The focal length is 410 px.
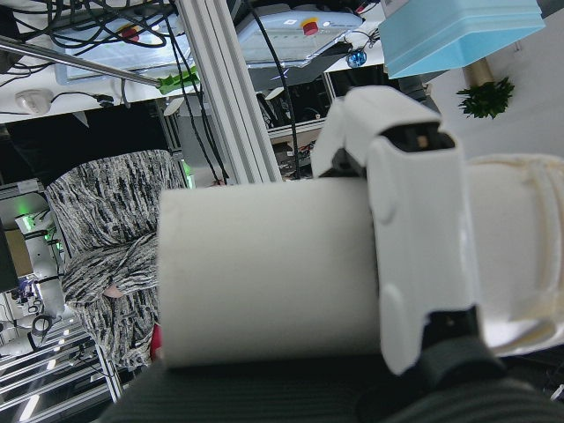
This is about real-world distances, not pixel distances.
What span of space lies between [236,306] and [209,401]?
2.4 centimetres

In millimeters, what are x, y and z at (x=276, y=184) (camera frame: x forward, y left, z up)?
(126, 2, 9)

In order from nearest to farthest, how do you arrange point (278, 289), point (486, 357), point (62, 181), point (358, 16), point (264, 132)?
point (486, 357)
point (278, 289)
point (264, 132)
point (358, 16)
point (62, 181)

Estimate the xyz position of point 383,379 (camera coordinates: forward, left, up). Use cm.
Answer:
(11.2, -2.8, -4.5)

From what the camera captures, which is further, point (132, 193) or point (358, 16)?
point (132, 193)

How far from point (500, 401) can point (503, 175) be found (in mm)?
65

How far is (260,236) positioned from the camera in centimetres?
11.4

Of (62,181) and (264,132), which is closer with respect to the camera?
(264,132)

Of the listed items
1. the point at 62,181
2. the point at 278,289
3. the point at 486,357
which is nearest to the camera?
the point at 486,357

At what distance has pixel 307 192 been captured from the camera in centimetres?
12.1

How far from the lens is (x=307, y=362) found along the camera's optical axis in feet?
0.38

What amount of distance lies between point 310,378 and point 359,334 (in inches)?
0.71

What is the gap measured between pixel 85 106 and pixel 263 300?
116.7 cm

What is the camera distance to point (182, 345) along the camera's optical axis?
0.379 feet

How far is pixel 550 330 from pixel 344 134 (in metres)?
0.08

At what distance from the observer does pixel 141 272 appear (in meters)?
1.18

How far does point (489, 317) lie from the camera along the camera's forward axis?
0.382 ft

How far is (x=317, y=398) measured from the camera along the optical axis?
0.334 feet

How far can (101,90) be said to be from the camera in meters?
1.04

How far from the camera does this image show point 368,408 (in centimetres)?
9.7

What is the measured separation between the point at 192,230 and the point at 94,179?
1180 millimetres

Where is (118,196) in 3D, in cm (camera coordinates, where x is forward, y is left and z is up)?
(120.2, 48.4, 5.5)
